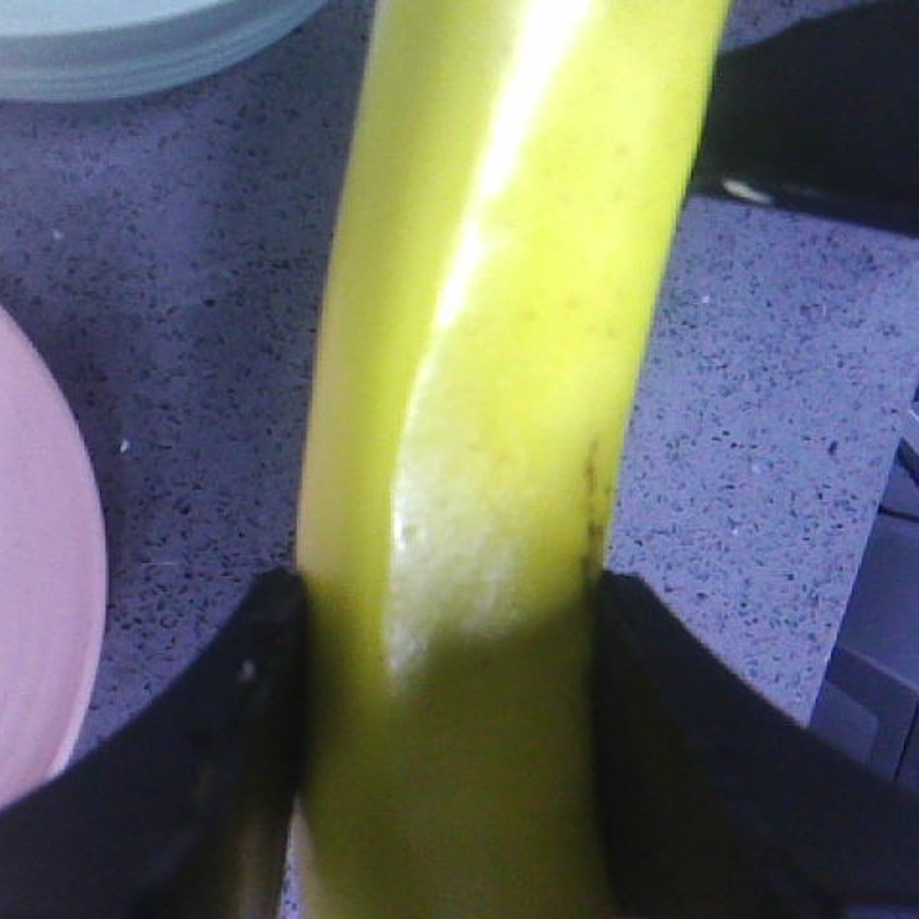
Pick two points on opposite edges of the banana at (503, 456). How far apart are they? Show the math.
Actual span ≈ 3.9 cm
Opposite edges: (309, 432), (615, 471)
Span in the image = √((615 - 309)² + (471 - 432)²) = 308 px
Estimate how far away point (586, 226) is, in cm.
10.7
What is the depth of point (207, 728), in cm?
7.8
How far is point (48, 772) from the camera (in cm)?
20.7
